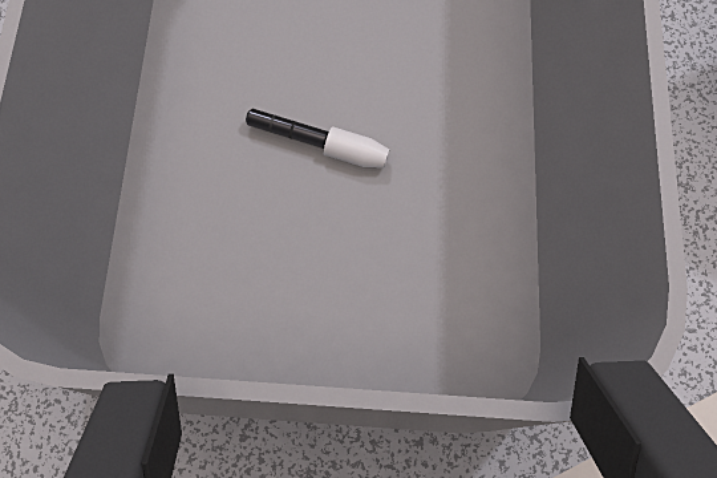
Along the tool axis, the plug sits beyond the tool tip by thirteen centimetres.
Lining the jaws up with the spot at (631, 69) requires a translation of seven centimetres right and four centimetres up.
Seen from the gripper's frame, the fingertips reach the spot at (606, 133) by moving seven centimetres right, two centimetres up and seven centimetres forward.
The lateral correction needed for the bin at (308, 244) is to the left.
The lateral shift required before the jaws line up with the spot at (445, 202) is four centimetres right.
